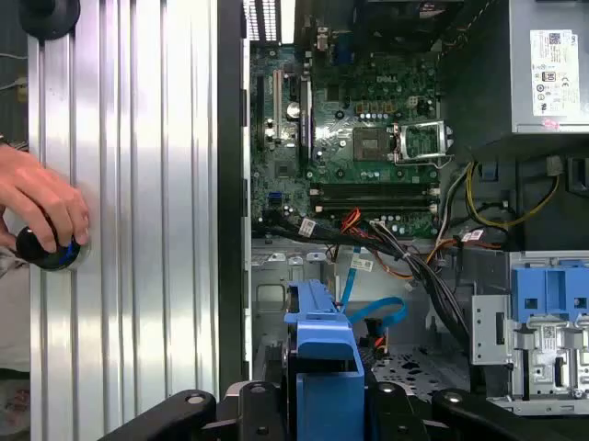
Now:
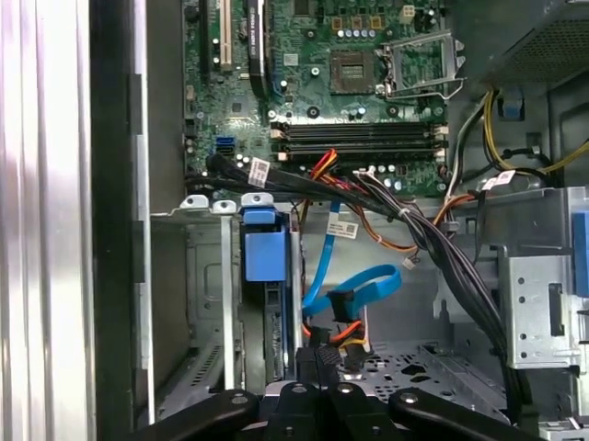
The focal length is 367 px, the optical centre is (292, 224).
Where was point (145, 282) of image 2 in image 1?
[248, 307]
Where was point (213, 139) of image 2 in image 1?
[265, 192]
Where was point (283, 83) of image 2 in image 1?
[319, 153]
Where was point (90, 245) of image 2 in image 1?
[217, 286]
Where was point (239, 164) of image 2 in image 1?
[286, 213]
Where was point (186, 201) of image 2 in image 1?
[271, 257]
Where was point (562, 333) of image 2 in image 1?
[503, 343]
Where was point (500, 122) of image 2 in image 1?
[479, 183]
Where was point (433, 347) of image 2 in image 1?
[425, 350]
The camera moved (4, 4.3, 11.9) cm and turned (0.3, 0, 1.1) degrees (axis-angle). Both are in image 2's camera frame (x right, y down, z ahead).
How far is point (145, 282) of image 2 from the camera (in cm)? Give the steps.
Match in image 1: (248, 307)
Lens distortion: small
Without the rotation = (248, 307) rotated by (-0.3, 0, -1.1) degrees = (250, 310)
Disparity in x = 250 − 145 = 105 px
Pixels from centre = 250 − 292 = -42 px
Depth = (focal length × move right − pixels from centre × move ahead) / disparity = (367 × 4 − (-42) × 11.9) / 105 = (1468 − (-499.8)) / 105 = 1967.8 / 105 = 18.7 cm
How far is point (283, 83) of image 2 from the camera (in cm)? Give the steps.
Match in image 1: (319, 153)
Lens distortion: small
Without the rotation = (319, 153) rotated by (-0.3, 0, -1.1) degrees = (318, 154)
Disparity in y = 154 − 83 = 71 px
Pixels from centre = 154 − 224 = -70 px
Depth = (focal length × move down − pixels from centre × move ahead) / disparity = (367 × 4.3 − (-70) × 11.9) / 71 = (1578.1 − (-833)) / 71 = 2411.1 / 71 = 34.0 cm
